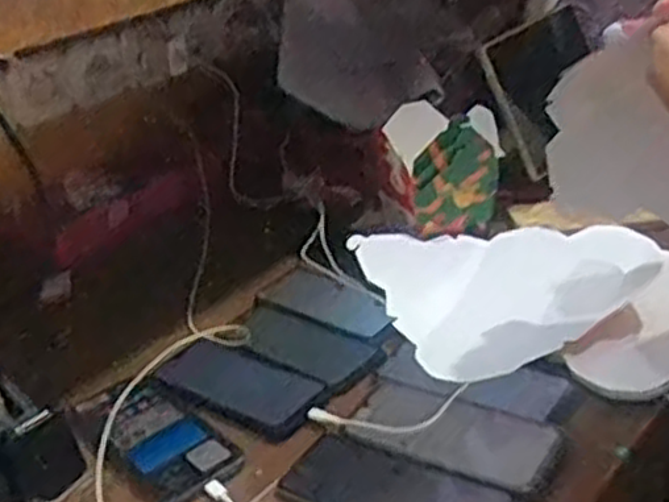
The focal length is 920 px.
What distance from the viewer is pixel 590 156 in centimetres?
76.0

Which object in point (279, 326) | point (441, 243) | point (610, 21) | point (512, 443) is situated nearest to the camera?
point (512, 443)

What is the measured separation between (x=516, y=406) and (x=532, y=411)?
1.3 cm

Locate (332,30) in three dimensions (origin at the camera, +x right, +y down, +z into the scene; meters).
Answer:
(-0.003, -0.285, 1.194)

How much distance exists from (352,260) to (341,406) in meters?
0.22

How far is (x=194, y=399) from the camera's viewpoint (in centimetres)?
78.5

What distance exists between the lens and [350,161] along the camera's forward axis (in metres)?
1.05

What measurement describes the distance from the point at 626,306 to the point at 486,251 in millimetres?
180

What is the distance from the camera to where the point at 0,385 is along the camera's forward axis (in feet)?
2.40

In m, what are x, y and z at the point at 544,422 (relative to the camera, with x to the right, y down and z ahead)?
(0.163, 0.133, 0.719)

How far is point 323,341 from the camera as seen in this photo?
85.7cm

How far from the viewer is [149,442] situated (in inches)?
29.41

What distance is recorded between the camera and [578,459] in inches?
27.40

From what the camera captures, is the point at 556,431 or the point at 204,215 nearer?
the point at 556,431

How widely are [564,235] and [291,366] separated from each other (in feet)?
1.17

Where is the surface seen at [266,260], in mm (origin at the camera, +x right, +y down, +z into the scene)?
(-73, 10, 982)

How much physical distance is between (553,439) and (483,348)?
15.6 cm

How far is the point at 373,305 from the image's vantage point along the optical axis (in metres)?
0.89

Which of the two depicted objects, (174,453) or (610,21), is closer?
(174,453)

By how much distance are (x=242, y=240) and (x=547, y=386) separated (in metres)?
0.37

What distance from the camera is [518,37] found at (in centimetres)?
105.6

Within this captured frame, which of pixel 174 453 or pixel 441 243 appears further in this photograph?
pixel 441 243

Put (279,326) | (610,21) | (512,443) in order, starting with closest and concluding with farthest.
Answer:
(512,443)
(279,326)
(610,21)
